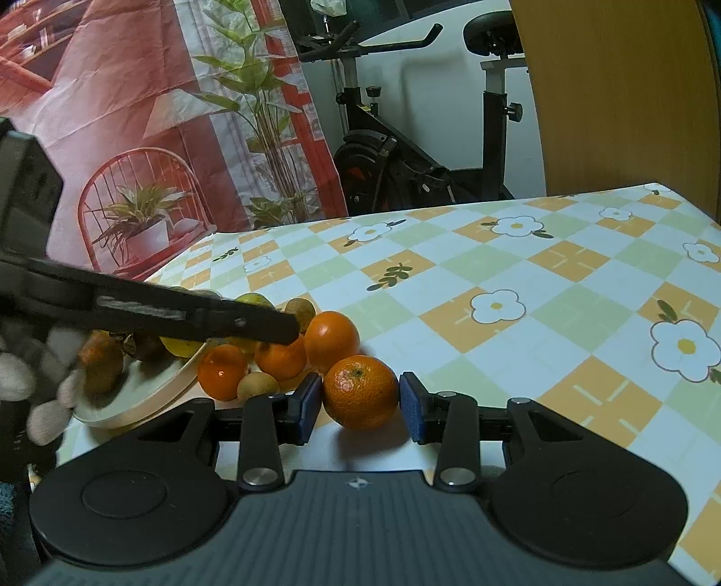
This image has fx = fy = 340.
The estimated depth of the mandarin at x=361, y=391 from the camera is 13.6 cm.
Along the camera's viewing axis, the point at x=271, y=444 is 7.2 cm out.
Comparing the point at x=597, y=360 with the point at x=213, y=149, the object at greater depth is the point at x=213, y=149.
Of the pair the point at x=249, y=425 and the checked bench at x=563, y=288, the one farther out is the checked bench at x=563, y=288.
